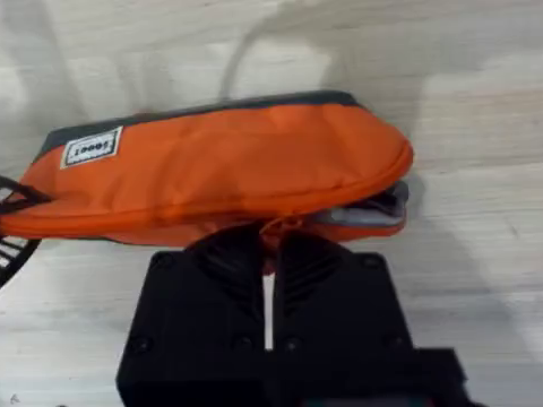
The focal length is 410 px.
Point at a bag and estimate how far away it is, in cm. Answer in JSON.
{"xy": [290, 162], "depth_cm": 19.4}
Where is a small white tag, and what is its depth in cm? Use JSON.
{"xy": [94, 147], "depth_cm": 23.1}
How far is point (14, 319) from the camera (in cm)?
33.1
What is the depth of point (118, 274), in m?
0.310
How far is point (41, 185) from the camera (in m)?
0.231
